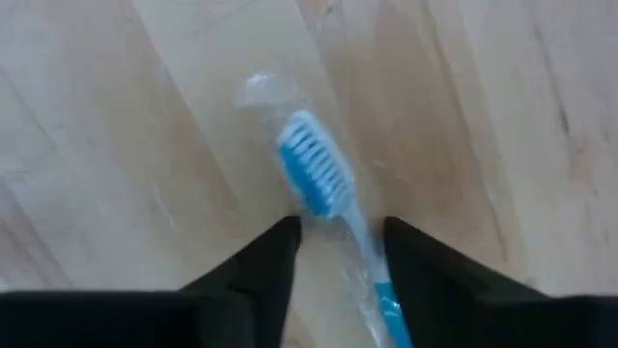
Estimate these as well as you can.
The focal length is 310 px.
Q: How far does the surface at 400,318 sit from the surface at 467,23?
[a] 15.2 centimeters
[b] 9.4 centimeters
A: b
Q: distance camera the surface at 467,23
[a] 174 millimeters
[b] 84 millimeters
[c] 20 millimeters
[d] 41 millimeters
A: b
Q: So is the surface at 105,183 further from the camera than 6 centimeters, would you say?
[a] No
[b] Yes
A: b
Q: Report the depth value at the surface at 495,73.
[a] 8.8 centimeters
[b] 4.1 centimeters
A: a
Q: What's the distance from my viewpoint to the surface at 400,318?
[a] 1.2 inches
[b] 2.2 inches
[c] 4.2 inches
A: c
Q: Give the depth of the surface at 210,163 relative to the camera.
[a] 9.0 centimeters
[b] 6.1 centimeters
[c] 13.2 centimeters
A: a
